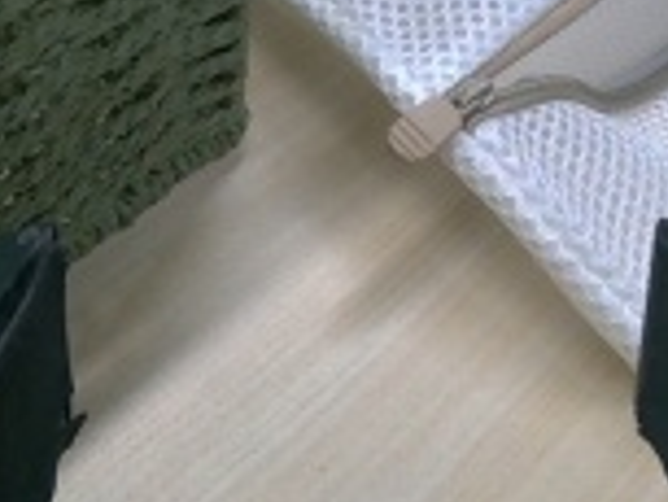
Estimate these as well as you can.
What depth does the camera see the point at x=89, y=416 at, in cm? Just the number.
19.5
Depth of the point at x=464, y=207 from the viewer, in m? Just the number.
0.239
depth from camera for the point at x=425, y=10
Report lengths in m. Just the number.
0.211
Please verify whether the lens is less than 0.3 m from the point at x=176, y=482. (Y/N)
Y
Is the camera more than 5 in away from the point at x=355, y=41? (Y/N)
Y
